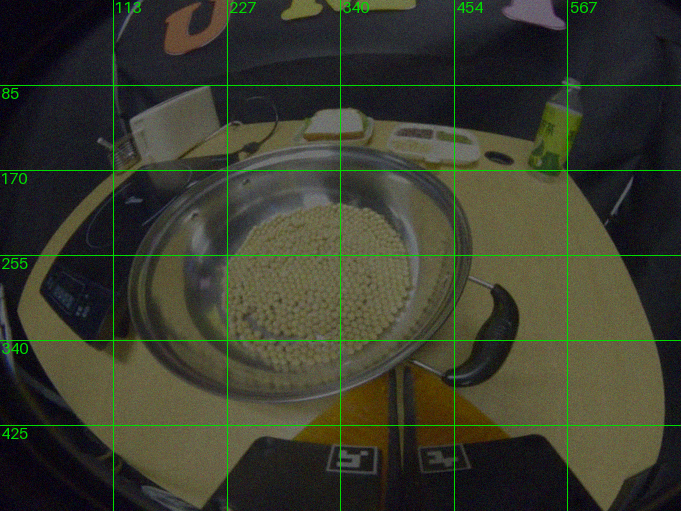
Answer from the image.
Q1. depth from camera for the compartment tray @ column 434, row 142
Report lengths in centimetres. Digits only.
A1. 44.2

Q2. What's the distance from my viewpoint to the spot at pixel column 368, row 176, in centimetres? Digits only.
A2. 26.2

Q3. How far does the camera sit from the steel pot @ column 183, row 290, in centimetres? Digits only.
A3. 22.4

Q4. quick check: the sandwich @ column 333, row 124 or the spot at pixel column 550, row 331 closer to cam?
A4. spot at pixel column 550, row 331

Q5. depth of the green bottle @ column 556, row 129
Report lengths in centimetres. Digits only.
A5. 27.6

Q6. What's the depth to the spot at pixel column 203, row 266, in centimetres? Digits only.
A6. 25.0

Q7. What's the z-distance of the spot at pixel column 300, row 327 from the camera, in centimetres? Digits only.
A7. 20.4

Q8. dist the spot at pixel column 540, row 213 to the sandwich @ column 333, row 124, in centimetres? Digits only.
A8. 39.7

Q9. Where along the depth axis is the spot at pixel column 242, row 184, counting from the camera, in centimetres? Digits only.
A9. 27.6

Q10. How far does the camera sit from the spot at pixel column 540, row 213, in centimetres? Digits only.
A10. 29.5

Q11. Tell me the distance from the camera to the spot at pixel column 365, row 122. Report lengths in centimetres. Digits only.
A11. 51.0

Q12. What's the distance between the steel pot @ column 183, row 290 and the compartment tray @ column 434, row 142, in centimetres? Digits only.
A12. 45.9

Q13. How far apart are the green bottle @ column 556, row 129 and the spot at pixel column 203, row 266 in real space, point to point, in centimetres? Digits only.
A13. 49.3

